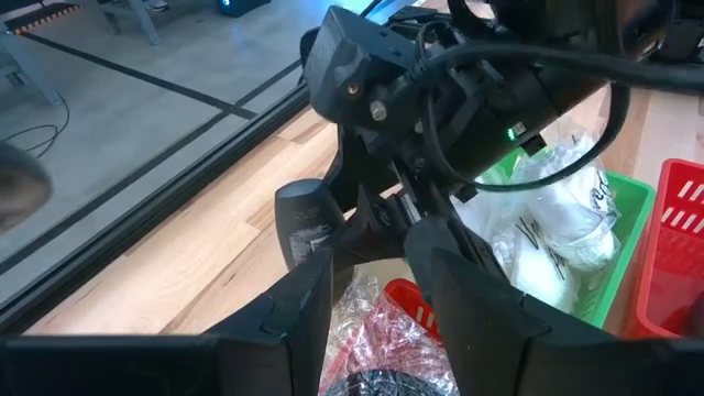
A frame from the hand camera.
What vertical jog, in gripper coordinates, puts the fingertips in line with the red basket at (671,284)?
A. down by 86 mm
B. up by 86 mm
A. down by 86 mm
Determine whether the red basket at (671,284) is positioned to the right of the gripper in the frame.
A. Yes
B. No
A. Yes
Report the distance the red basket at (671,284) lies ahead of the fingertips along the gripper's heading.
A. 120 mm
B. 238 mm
A. 120 mm
